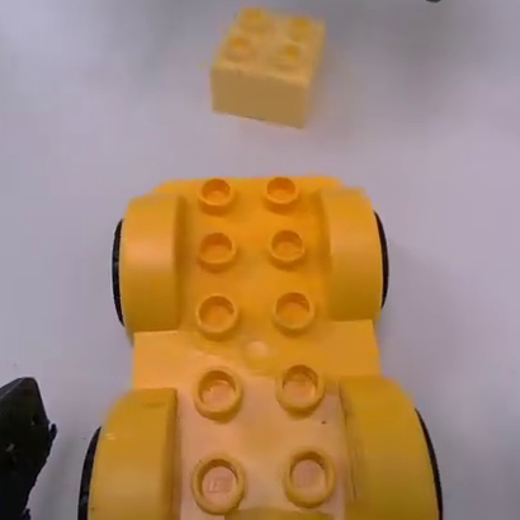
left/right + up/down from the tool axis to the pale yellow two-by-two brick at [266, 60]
left: 0 inches and up: 2 inches
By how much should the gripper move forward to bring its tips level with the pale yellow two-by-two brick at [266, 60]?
4 inches
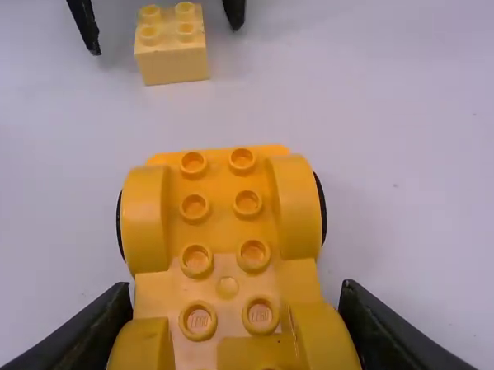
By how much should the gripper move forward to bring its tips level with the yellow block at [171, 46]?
3 inches
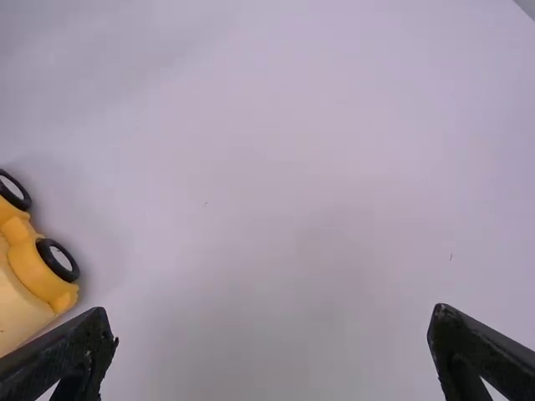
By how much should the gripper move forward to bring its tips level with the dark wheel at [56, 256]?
3 inches
